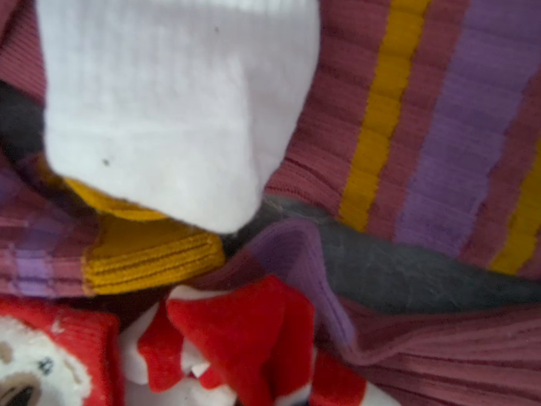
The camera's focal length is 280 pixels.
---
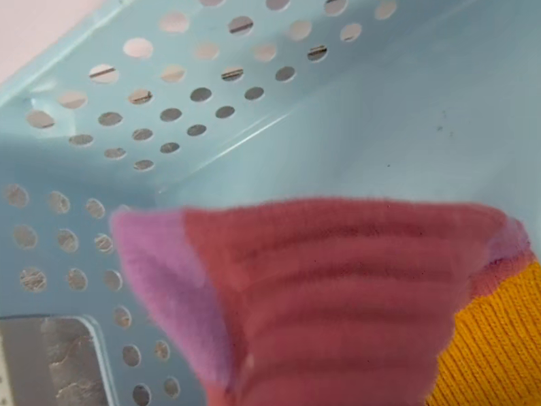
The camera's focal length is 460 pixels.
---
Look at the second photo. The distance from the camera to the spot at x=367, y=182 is 18.2cm.
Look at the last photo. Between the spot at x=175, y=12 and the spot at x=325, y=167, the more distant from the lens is the spot at x=325, y=167.
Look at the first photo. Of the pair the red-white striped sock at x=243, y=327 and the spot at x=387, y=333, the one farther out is the spot at x=387, y=333.
